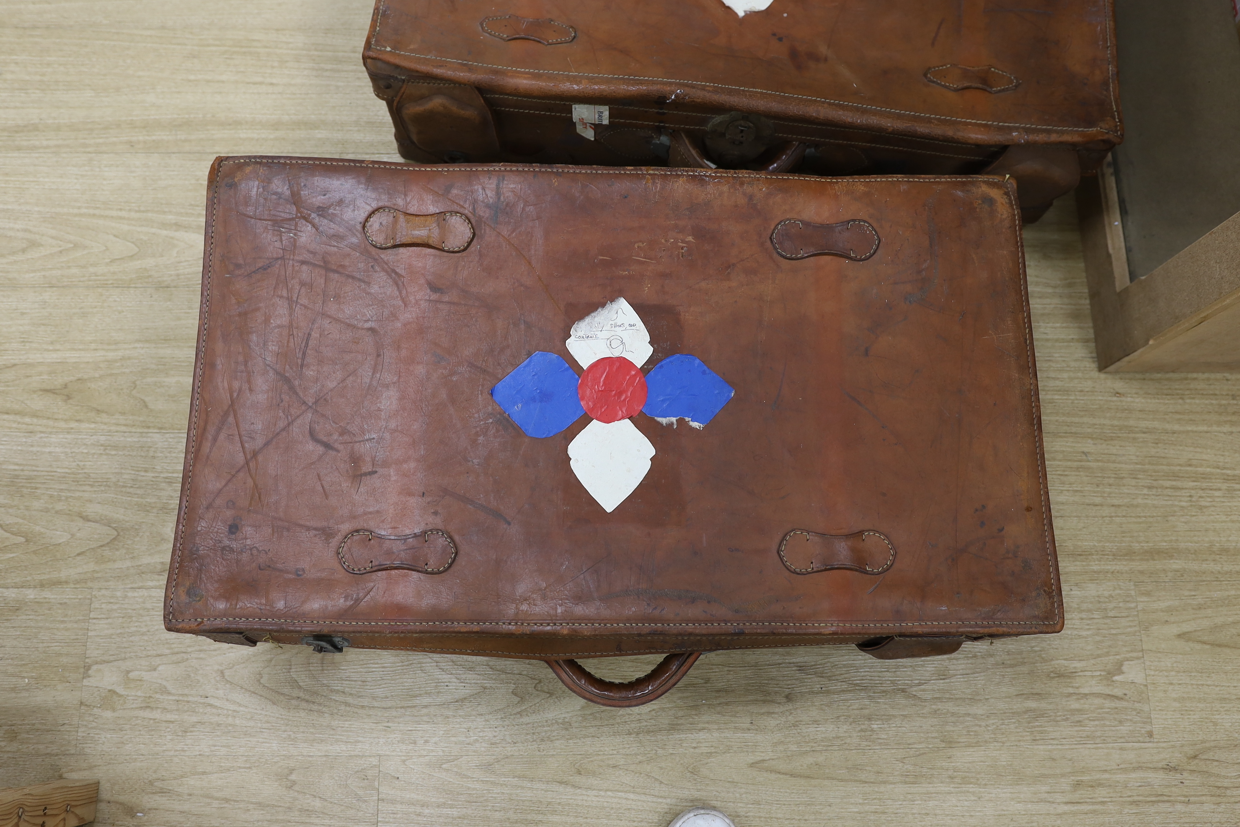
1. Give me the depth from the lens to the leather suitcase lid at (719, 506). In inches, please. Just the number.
31.0
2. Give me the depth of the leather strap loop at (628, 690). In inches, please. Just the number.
34.0
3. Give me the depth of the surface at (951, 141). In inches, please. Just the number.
34.7
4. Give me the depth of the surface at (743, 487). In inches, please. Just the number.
31.2
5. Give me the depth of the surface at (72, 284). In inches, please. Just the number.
40.4
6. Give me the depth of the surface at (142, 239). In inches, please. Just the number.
40.8
